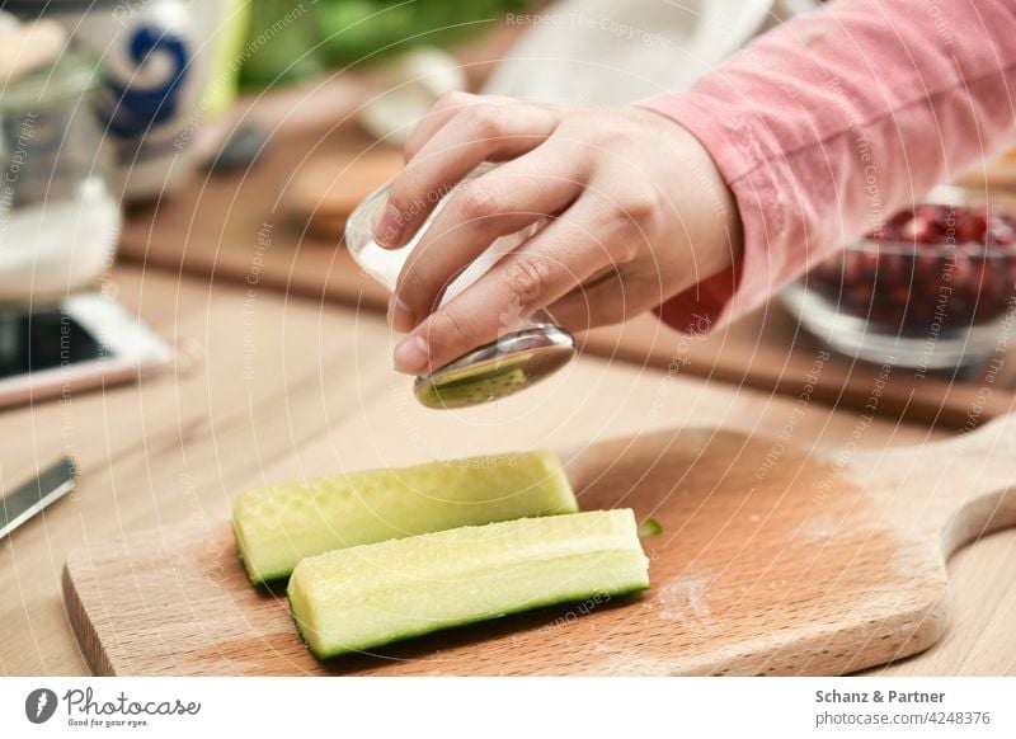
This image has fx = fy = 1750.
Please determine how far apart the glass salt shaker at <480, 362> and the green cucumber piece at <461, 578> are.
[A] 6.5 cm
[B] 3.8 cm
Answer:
A
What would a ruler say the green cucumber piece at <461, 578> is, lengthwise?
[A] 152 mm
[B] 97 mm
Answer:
B
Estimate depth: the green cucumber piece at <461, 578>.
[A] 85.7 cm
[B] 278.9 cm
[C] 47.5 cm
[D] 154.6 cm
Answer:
C
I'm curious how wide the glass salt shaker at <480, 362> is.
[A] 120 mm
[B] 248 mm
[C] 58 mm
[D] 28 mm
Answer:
C
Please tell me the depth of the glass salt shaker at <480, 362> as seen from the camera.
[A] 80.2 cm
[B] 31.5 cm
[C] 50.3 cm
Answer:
C
